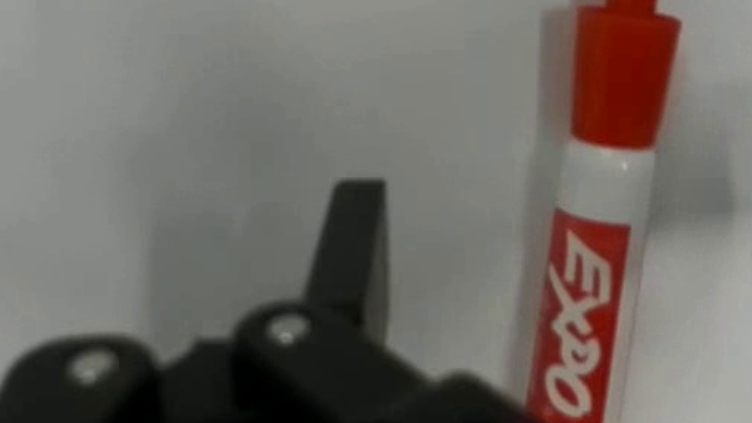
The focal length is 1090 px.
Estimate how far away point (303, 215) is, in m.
0.20
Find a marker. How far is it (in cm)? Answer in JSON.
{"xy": [626, 36], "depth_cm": 19.1}
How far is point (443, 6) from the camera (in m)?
0.20
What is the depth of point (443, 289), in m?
0.21
